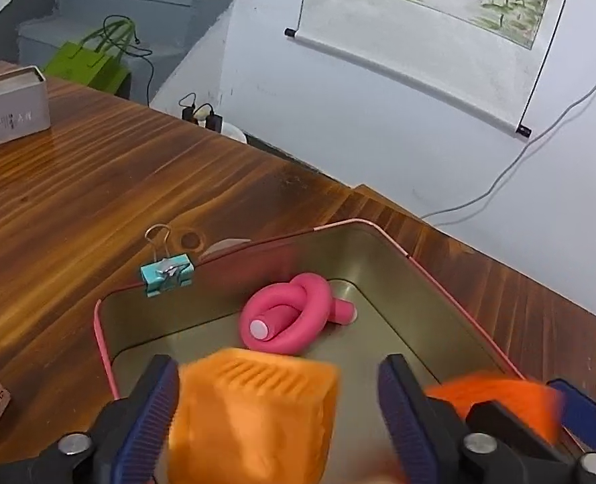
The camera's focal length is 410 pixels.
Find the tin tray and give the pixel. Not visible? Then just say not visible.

column 399, row 259

